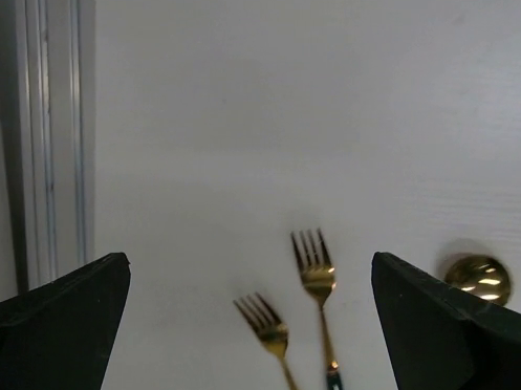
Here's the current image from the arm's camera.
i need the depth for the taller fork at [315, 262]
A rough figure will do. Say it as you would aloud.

Twenty-nine centimetres.

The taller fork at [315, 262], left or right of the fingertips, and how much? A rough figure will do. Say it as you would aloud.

Right: four centimetres.

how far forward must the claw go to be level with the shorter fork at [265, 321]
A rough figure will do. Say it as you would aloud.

Five centimetres.

